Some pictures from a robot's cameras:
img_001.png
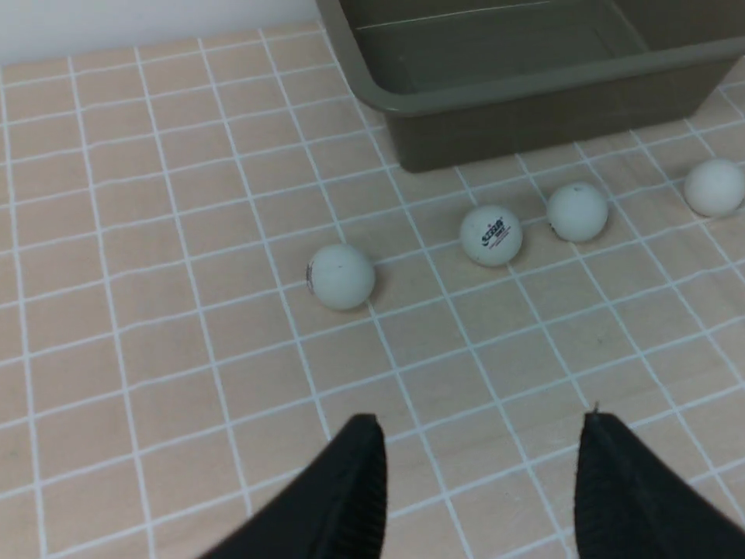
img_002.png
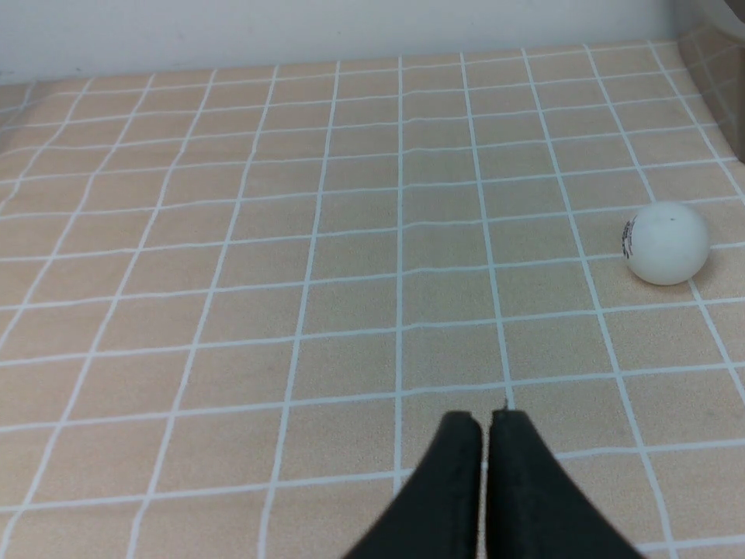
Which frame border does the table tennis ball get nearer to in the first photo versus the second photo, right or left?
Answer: Left.
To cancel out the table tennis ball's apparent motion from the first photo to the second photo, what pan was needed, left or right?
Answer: Right.
